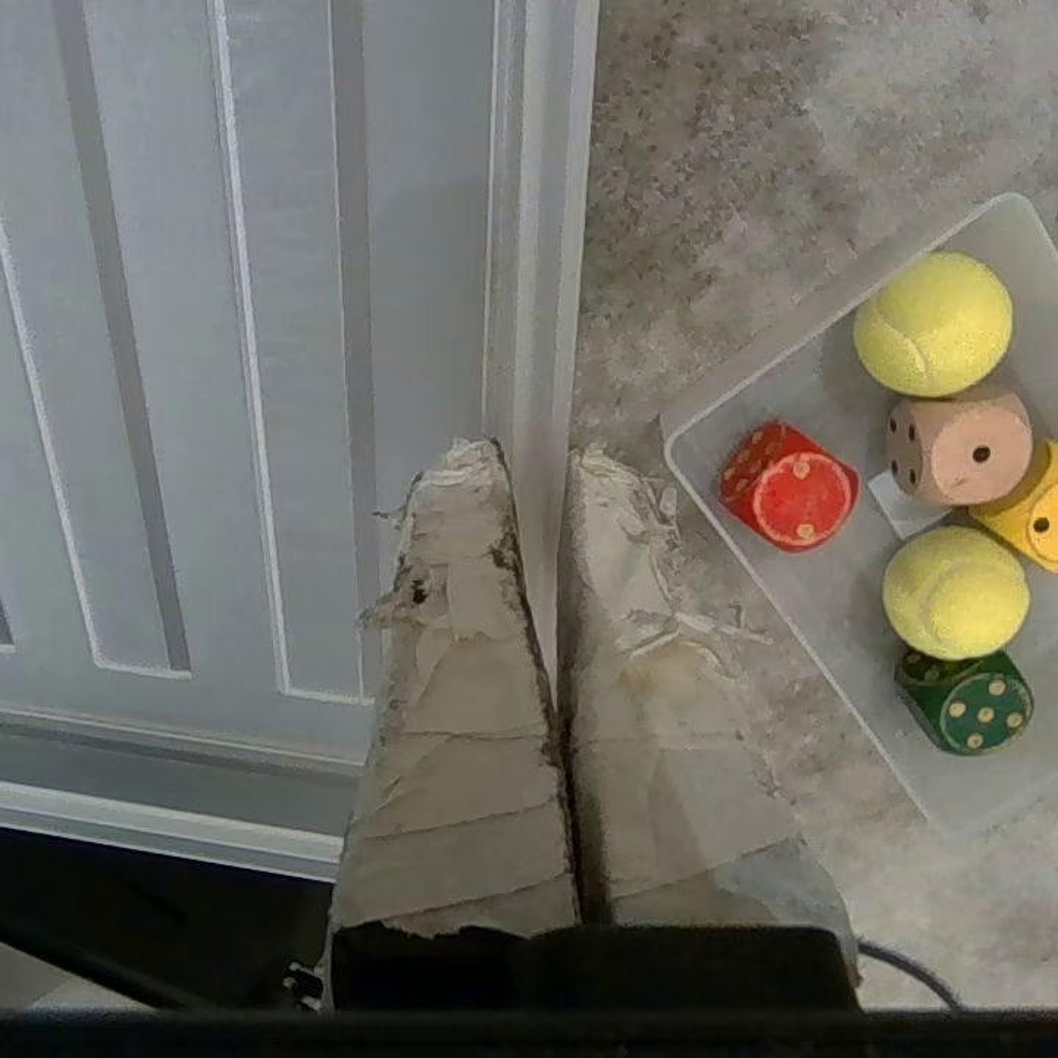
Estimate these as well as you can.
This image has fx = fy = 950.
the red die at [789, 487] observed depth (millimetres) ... 437
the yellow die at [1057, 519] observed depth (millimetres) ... 441
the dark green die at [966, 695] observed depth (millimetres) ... 473
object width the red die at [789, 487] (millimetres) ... 59
